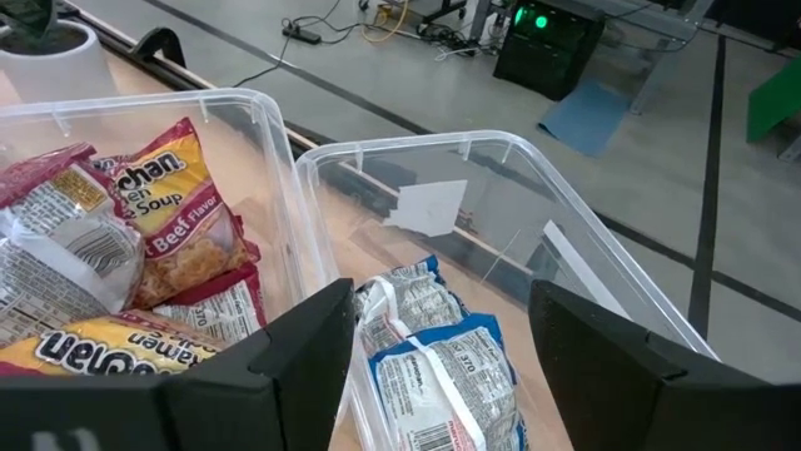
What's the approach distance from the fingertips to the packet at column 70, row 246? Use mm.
87 mm
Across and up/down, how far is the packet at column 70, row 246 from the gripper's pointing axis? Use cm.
left: 17.8 cm, down: 2.3 cm
